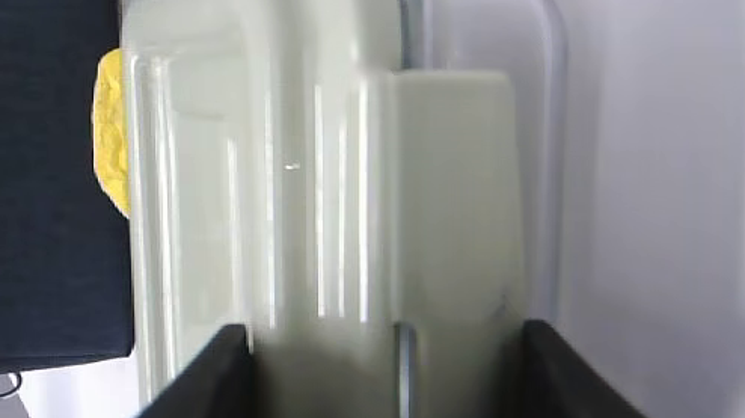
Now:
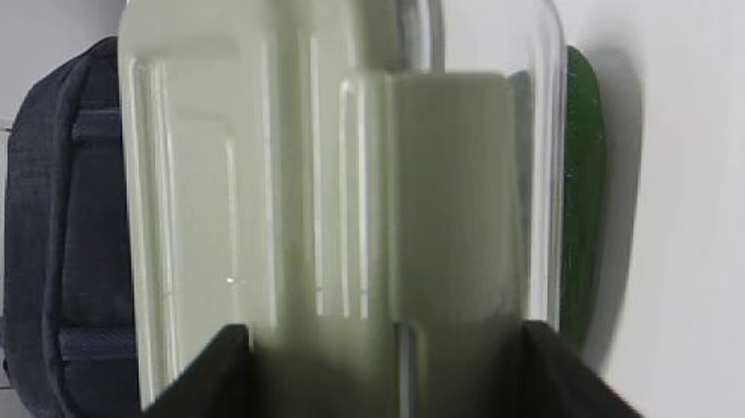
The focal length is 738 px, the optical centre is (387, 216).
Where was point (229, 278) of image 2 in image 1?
moved
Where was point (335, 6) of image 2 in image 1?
moved
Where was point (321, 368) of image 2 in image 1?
moved
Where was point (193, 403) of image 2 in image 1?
on the gripper
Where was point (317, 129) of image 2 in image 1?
moved
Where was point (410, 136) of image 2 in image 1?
moved
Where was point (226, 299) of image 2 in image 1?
moved
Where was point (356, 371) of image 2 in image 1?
moved
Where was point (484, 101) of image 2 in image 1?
moved
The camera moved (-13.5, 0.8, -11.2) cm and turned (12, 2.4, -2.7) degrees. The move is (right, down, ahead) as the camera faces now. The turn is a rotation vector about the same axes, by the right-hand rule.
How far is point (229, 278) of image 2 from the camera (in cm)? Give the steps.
In image 1: it moved, so can't triangulate
Depth by eye ≈ 11.2 cm
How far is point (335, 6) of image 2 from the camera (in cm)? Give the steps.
In image 1: it moved, so can't triangulate
Depth by eye ≈ 8.5 cm
